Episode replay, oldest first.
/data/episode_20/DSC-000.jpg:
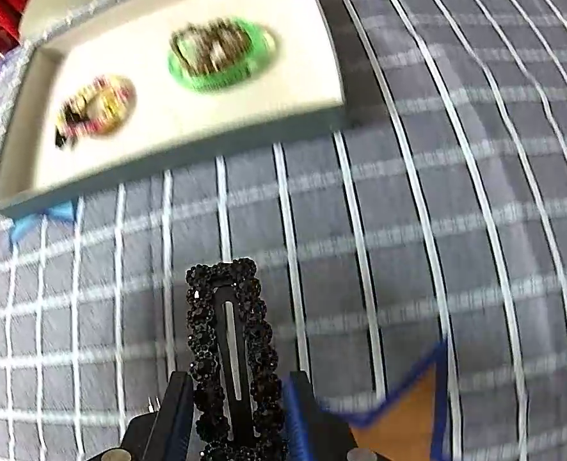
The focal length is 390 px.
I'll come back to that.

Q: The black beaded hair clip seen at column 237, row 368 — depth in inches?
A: ~4.4 inches
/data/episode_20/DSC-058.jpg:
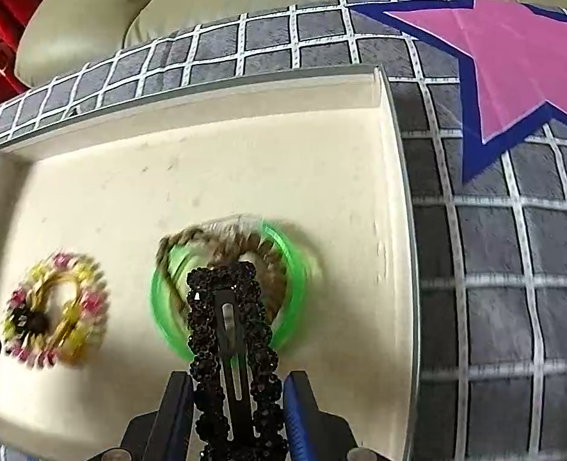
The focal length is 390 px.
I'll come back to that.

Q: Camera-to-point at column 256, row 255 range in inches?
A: ~7.1 inches
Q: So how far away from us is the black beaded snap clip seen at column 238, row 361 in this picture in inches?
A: ~4.6 inches
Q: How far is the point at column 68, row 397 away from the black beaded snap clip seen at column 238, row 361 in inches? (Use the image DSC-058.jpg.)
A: ~5.6 inches
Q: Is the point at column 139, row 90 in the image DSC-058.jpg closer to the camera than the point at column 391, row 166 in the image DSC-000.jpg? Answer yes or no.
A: no
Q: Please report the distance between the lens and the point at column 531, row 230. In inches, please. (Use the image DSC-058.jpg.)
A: ~7.0 inches
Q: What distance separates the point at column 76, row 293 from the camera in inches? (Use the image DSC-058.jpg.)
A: ~8.0 inches
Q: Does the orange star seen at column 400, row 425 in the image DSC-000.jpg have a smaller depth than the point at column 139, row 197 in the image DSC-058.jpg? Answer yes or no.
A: yes
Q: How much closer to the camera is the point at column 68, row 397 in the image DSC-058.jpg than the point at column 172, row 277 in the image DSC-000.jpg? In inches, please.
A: 1.9 inches
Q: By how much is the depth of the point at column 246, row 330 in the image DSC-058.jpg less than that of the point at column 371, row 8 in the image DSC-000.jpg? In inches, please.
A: 6.2 inches
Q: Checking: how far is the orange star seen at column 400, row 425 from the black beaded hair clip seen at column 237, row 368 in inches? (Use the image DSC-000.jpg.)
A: ~4.6 inches
